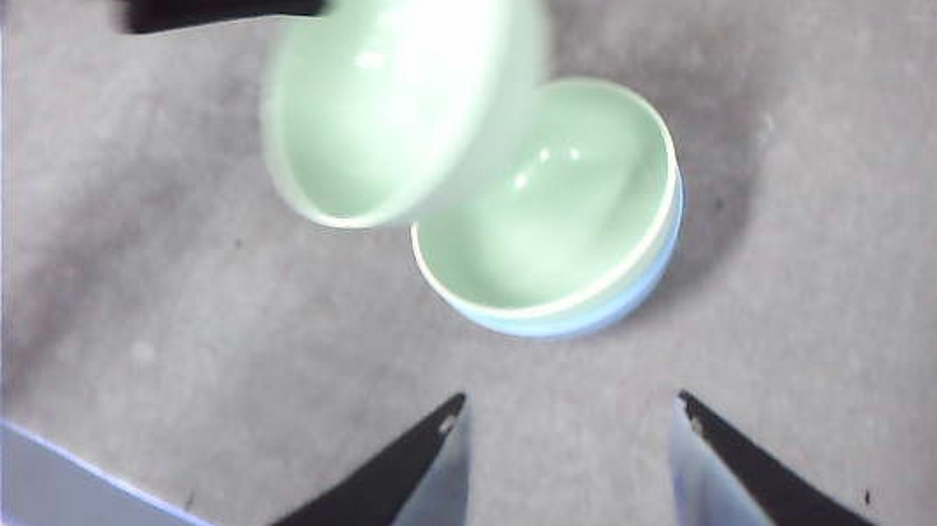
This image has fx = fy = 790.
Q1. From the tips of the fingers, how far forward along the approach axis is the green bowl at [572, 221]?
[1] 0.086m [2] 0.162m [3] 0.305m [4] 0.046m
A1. 3

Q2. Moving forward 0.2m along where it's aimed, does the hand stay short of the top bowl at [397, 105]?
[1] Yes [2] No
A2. 1

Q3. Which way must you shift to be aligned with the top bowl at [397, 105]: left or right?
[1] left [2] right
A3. 1

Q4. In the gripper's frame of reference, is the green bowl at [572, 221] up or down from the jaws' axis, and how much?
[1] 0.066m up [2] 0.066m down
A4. 2

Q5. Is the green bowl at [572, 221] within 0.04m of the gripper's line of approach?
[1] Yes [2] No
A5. 2

